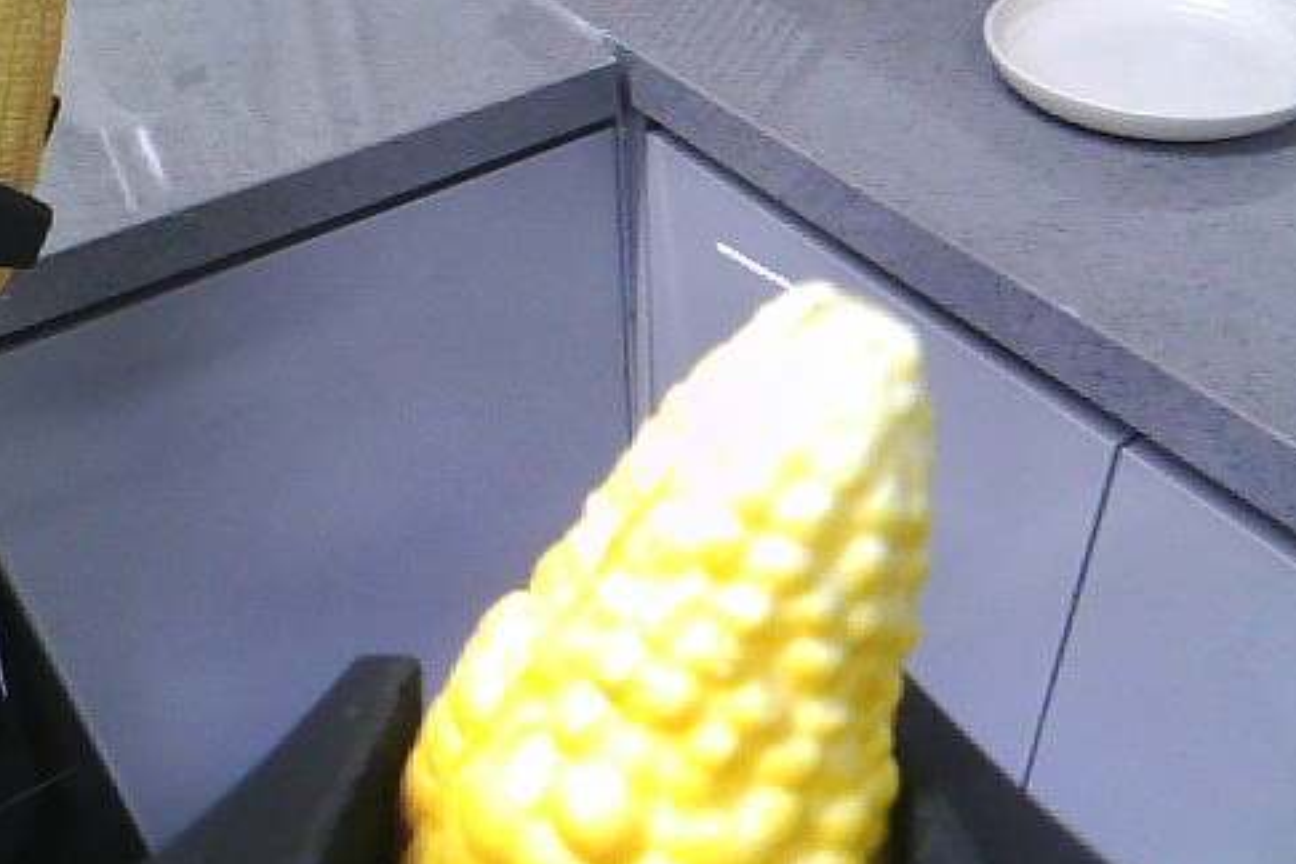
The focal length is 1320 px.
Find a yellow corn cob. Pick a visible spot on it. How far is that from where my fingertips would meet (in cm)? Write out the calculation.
Where the fingertips would meet: pixel (634, 751), depth ≈ 12.0 cm
Yellow corn cob: pixel (652, 780), depth ≈ 8.3 cm
Forward = object depth - fingertip depth = 8.3 - 12.0 = -3.7 cm
Right of the fingertips ≈ 0.1 cm
Down from the fingertips ≈ -0.7 cm
Distance = √(forward² + right² + down²) = √((-3.7)² + 0.1² + (-0.7)²) = 3.8 cm
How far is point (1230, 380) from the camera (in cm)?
58.5
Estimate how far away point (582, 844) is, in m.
0.08
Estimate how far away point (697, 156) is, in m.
0.83
